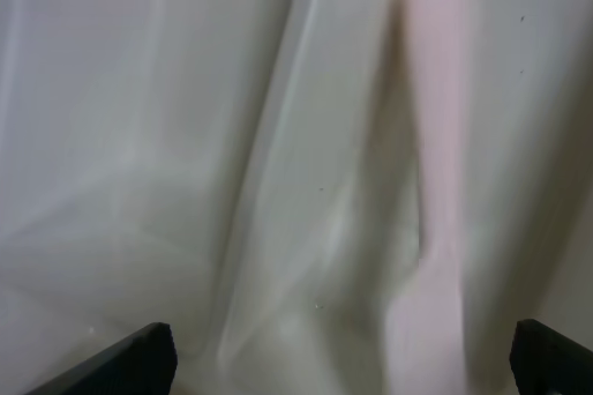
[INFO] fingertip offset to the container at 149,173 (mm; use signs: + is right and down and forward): -90, -11, 90
